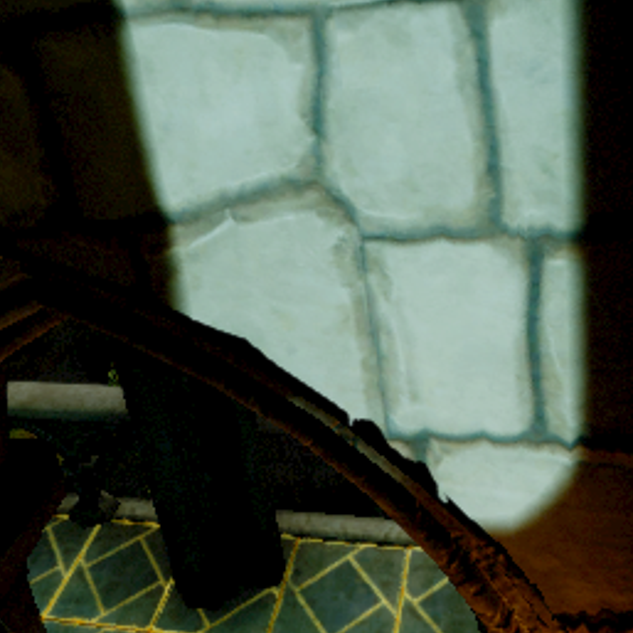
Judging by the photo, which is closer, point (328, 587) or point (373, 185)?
point (373, 185)

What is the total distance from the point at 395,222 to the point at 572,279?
32 cm

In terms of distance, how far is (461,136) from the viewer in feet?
4.10

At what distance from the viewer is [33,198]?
152 centimetres

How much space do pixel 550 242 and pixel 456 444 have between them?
0.47 m

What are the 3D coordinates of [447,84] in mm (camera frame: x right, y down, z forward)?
(210, -373, 1210)

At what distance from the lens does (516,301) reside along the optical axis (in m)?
1.41

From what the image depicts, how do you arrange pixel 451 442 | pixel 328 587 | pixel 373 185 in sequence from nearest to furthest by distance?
pixel 373 185 → pixel 451 442 → pixel 328 587

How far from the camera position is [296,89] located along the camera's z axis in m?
1.28

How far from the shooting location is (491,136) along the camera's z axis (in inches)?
49.6

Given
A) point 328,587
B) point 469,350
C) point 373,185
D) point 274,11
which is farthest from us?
point 328,587

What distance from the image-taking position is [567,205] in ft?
4.20

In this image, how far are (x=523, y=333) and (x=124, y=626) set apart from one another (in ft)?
20.4

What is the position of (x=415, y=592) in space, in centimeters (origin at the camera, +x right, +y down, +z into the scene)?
(78, 207, 673)

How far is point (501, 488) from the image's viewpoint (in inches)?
64.9

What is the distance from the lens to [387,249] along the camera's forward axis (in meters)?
1.42

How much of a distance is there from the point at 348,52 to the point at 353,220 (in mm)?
311

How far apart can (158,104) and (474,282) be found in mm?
641

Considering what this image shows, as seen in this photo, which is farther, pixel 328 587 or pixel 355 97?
pixel 328 587

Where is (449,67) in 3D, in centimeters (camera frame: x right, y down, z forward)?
(21, -40, 119)

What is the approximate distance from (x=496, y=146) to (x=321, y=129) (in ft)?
0.97

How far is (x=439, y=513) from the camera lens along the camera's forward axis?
71.0 inches

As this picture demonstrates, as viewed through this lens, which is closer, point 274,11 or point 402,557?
point 274,11
